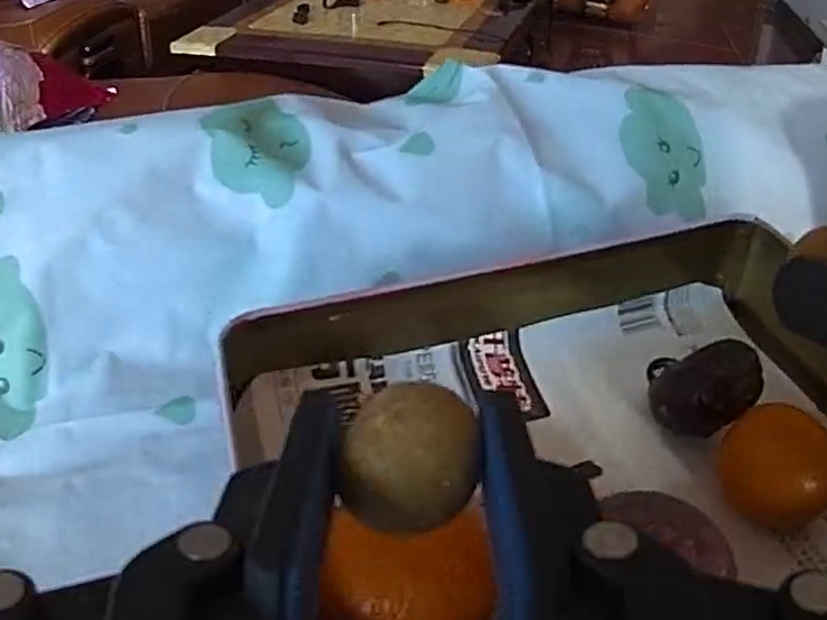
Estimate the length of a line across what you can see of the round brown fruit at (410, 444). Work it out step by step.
Physical span ≈ 2.5 cm
Edge pixels: (410, 382), (410, 534)
Span in the image = 534 − 382 = 152 px
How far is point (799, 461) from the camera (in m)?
0.163
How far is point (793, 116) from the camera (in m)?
0.310
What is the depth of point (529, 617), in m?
0.069
